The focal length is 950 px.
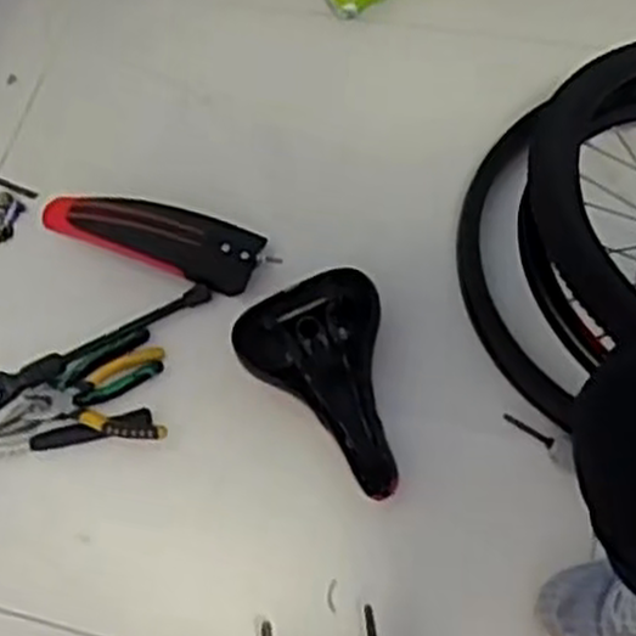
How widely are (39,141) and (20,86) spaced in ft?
0.27

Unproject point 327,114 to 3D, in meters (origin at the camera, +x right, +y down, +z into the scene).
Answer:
(0.013, -0.267, 1.238)

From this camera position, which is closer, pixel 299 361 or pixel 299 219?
pixel 299 361

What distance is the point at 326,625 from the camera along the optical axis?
92.8 centimetres

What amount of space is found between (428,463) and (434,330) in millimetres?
143

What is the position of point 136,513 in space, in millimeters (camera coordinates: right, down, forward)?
(-186, 202, 1006)

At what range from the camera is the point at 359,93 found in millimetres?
1223

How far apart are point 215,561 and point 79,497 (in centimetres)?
16.2

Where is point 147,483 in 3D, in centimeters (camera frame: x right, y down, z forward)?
(-17.6, 17.1, 100.9)

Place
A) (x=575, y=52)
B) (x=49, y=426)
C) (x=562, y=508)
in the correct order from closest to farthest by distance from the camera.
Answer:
(x=562, y=508)
(x=49, y=426)
(x=575, y=52)

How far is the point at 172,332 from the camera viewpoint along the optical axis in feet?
3.48

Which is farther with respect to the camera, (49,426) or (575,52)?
(575,52)

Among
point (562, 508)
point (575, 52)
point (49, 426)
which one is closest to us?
point (562, 508)

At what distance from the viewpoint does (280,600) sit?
0.94 meters

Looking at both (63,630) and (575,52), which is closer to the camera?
(63,630)

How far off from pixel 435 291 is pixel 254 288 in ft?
0.66

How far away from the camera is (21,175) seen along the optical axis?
1176mm

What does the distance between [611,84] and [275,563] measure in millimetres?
626

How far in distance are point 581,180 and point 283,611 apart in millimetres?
523

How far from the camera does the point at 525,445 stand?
94.8cm

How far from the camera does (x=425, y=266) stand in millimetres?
1032

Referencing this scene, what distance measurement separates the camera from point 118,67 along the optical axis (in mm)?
1230

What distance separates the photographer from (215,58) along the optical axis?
1218 mm
